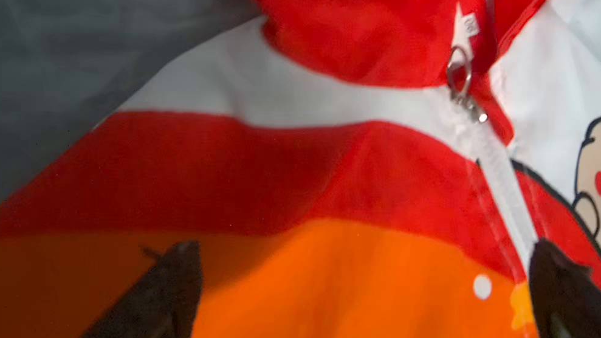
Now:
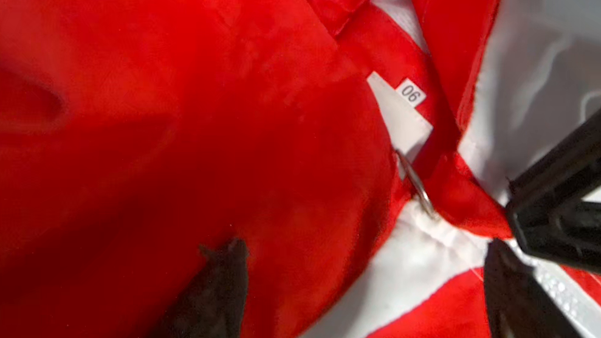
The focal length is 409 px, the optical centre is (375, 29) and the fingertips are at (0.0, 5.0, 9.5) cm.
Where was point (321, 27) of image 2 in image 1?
out of view
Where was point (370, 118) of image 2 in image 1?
[450, 13]
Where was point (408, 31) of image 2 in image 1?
out of view
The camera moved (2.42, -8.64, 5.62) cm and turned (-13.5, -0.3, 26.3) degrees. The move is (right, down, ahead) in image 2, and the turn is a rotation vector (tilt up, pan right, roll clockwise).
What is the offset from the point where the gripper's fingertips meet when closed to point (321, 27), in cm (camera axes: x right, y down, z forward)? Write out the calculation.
In image 1: out of view, so can't triangulate
Estimated depth ≈ 11.7 cm
Right of the camera = (x − centre x) × depth / focal length = (321 − 375) × 11.7 / 409 = -1.5 cm
Down from the camera = (y − centre y) × depth / focal length = (27 − 29) × 11.7 / 409 = -0.1 cm
From the fingertips = (right, down, depth) − fingertips = (-1.5, -0.1, 11.7) − (0.0, 5.0, 9.5) = (-1.5, -5.1, 2.2) cm
If I closed now, would that point be between the fingertips? no
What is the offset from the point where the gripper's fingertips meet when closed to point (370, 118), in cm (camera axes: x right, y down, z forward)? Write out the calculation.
In image 1: (450, 13)
Lens distortion: small
Corrected for the turn = (450, 13) rotated by (13.5, 0.3, -26.3) degrees = (418, -117)
Parallax in y = -117 − 118 = -235 px
Pixels from centre = -117 − 29 = -146 px
Depth = (focal length × move down − pixels from centre × move ahead) / parallax = (409 × (-8.64) − (-146) × 5.62) / (-235) = (-3533.76 − (-820.52)) / (-235) = -2713.24 / (-235) = 11.5 cm
Right of the camera = (x − centre x) × depth / focal length = (370 − 375) × 11.5 / 409 = -0.1 cm
Down from the camera = (y − centre y) × depth / focal length = (118 − 29) × 11.5 / 409 = 2.5 cm
From the fingertips = (right, down, depth) − fingertips = (-0.1, 2.5, 11.5) − (0.0, 5.0, 9.5) = (-0.1, -2.5, 2.0) cm
If I closed now, would that point be between the fingertips? no
